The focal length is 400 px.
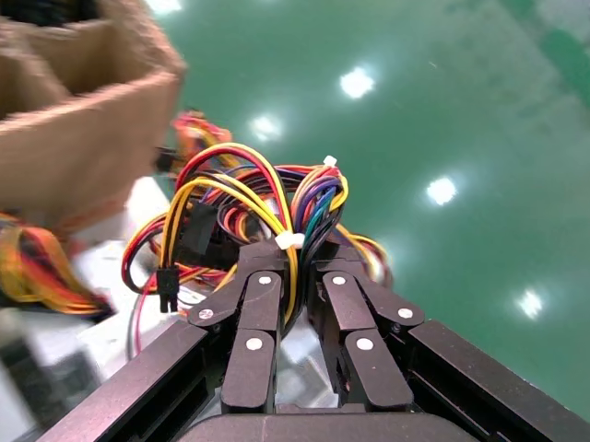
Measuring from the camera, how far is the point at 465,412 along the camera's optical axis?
85 mm

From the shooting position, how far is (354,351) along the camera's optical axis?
87 millimetres

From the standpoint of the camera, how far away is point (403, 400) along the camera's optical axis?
7.5cm

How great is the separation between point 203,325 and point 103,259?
23.0 cm

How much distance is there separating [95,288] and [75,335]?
3.5cm

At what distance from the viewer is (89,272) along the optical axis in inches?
11.05

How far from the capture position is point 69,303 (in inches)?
9.86

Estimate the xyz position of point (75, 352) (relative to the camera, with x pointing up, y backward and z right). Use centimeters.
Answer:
(-8.6, -25.1, -14.4)

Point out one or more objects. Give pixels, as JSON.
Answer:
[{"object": "wires", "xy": [262, 197]}]

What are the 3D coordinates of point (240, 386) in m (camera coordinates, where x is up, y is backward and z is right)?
(-0.032, -0.076, -0.011)

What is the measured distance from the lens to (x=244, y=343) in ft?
0.290

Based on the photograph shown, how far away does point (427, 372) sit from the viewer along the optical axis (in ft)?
0.311

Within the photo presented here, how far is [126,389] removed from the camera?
0.075 m
